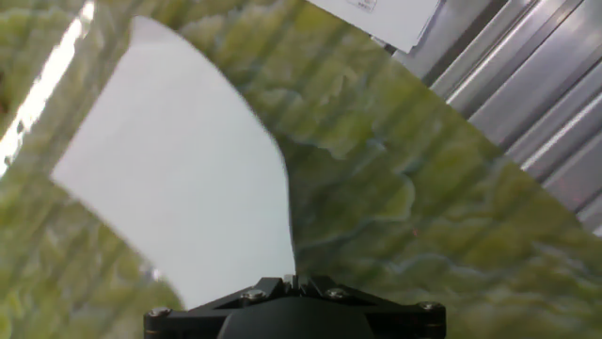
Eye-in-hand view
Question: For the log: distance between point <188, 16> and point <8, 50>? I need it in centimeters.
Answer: 19.3

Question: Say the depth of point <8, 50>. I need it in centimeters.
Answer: 42.2

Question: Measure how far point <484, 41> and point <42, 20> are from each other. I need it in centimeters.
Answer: 40.7

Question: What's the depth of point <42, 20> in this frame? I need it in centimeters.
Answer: 40.8

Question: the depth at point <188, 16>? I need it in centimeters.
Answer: 38.6

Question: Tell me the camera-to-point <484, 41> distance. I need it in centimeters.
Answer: 36.0

